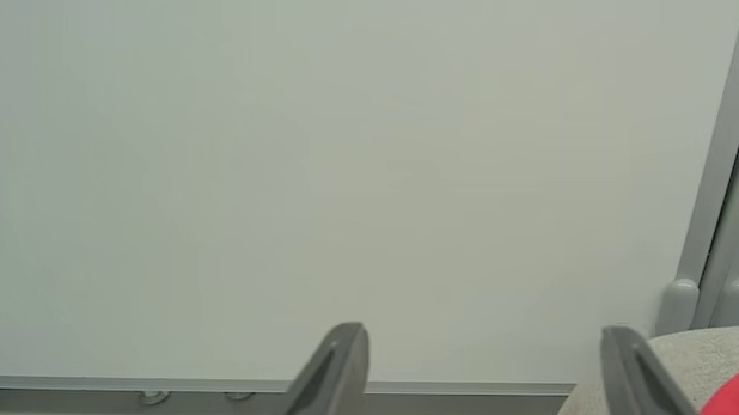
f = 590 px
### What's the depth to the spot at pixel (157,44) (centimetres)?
59.1 centimetres.

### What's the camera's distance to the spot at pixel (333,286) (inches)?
26.7 inches.

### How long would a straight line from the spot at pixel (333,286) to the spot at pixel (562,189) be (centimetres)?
27.6 centimetres.

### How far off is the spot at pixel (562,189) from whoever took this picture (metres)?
0.598 metres.

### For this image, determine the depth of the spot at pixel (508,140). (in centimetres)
58.5 centimetres.

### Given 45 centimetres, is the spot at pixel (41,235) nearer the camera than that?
No.

